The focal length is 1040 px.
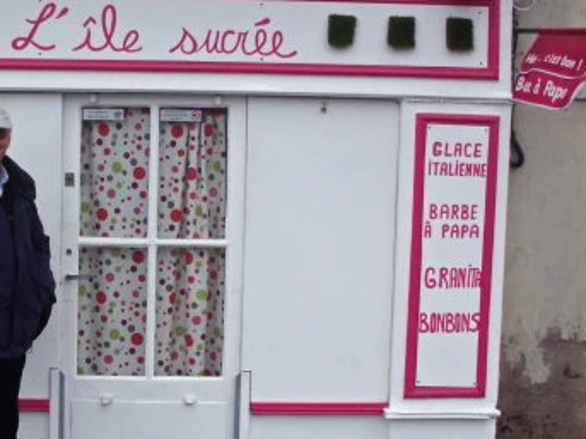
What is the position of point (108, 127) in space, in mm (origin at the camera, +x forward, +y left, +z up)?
(5396, 971, 487)

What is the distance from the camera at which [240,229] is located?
5.47 m

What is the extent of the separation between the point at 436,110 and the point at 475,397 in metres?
1.54

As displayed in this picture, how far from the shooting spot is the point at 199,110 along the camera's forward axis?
17.9 ft

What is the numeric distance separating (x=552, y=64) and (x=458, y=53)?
48 centimetres

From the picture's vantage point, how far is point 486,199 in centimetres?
564

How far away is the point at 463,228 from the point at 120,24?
2.09 m

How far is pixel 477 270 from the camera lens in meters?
5.66

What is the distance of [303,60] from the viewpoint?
5414mm

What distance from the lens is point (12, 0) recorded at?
5161mm

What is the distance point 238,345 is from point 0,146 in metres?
1.69

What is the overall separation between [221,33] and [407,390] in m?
2.12

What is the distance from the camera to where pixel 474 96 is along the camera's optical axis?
5569 mm

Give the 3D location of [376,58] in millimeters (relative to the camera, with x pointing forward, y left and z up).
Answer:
(5486, -427, 834)

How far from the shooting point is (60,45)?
519 centimetres

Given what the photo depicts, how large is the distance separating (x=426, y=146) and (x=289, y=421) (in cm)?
162

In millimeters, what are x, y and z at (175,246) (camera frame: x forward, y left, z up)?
(5487, 627, -145)

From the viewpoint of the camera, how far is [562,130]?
5.85 meters
